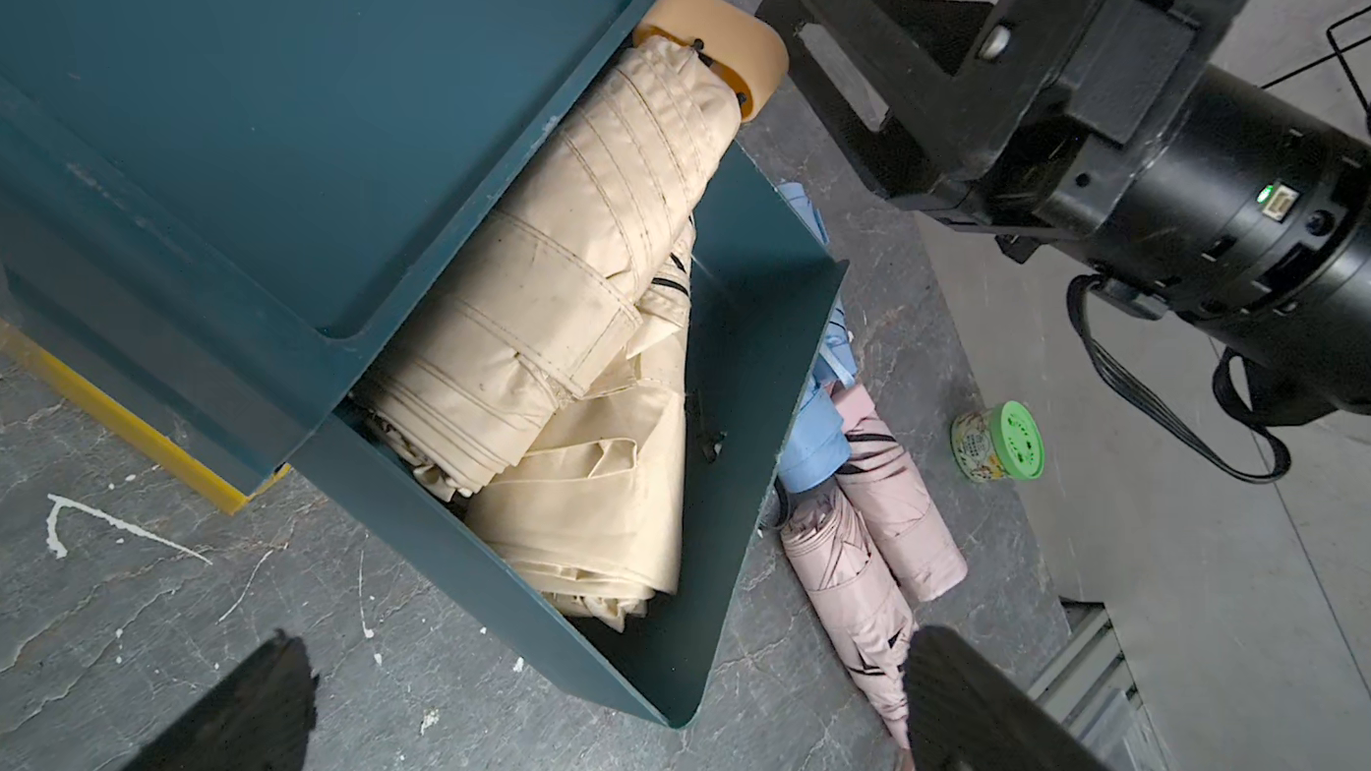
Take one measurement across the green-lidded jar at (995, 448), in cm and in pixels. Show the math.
Actual span ≈ 8.2 cm
Opposite edges: (956, 460), (1040, 435)
Span in the image = √((1040 − 956)² + (460 − 435)²) = 88 px
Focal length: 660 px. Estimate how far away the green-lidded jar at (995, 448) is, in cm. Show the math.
Depth = focal length × actual span ÷ span in the image = 660 × 8.2 ÷ 88 = 61.5 cm
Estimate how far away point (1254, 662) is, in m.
0.617
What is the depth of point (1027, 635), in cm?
62.1
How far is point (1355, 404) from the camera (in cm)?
17.6
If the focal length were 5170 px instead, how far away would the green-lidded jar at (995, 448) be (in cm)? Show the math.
Depth = focal length × actual span ÷ span in the image = 5170 × 8.2 ÷ 88 = 481.7 cm
